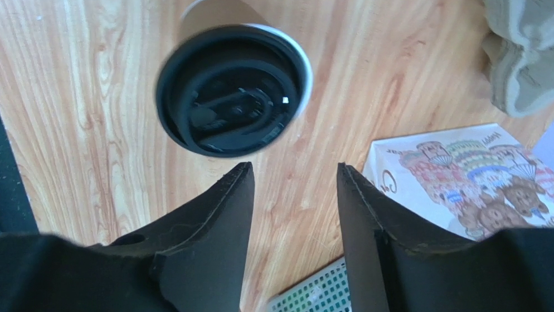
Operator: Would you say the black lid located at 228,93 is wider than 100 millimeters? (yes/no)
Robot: no
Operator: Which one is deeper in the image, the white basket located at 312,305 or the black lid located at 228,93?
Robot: the white basket
